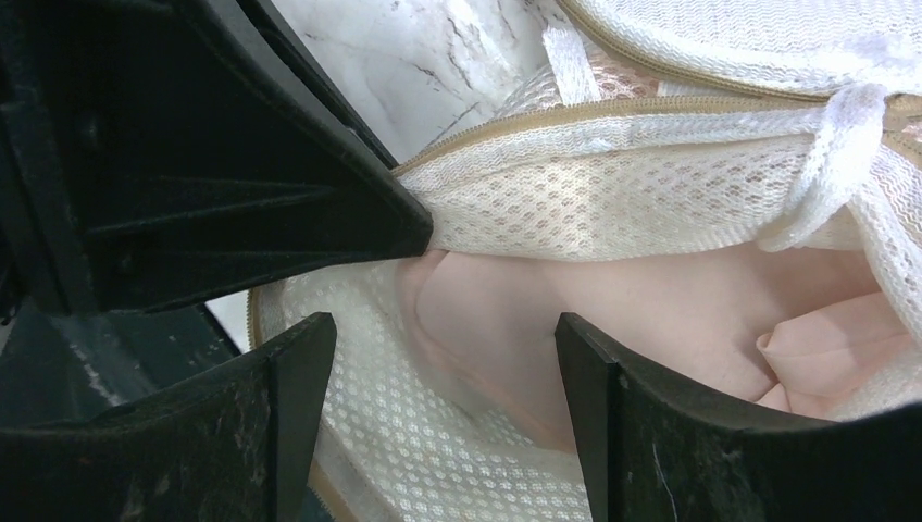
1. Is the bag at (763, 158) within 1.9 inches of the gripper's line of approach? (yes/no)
No
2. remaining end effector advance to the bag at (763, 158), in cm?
Roughly 0.8 centimetres
